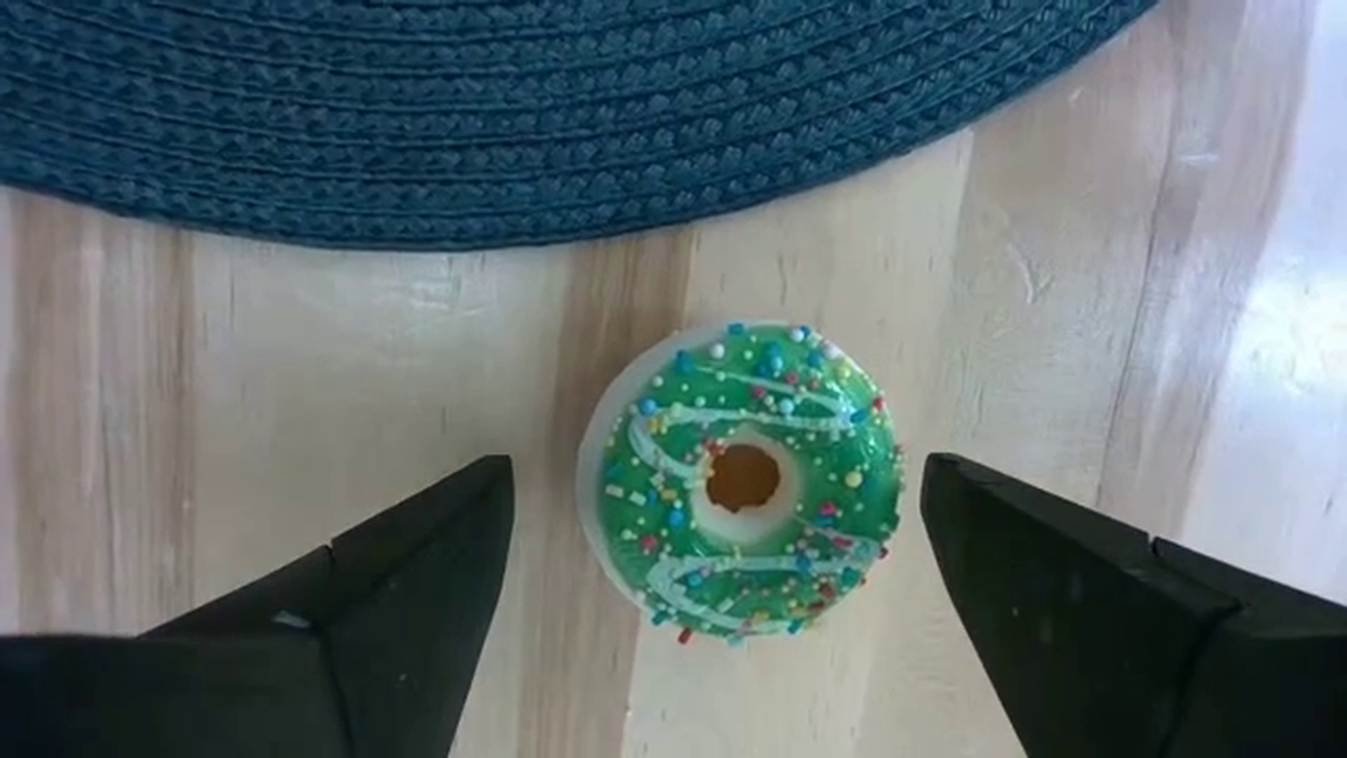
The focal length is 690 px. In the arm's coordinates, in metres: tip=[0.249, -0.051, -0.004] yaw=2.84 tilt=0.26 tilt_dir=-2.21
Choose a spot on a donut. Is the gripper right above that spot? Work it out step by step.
Donut: at (741, 472)
Going straight down, the gripper lands at: (736, 493)
Error right in the image ~ 0.001 m
Error up in the image ~ 0.004 m
Image right, in the arm's axes = (cos(yaw), sin(yaw)) = (cos(2.84), sin(2.84)) = (-0.955, 0.297)
Image up, in the arm's axes = (-sin(yaw), cos(yaw)) = (-0.297, -0.955)
Move = error right * image right + error up * image up = 0.001 * (-0.955, 0.297) + 0.004 * (-0.297, -0.955) = (-0.002, -0.004) m
New position = tip + move = (0.249, -0.051) + (-0.002, -0.004) = (0.247, -0.055) m
Length of the move = sqrt((-0.002)**2 + (-0.004)**2) = 0.004 m
Lined up (within 0.02 m)? 0.004 < 0.02, so yes
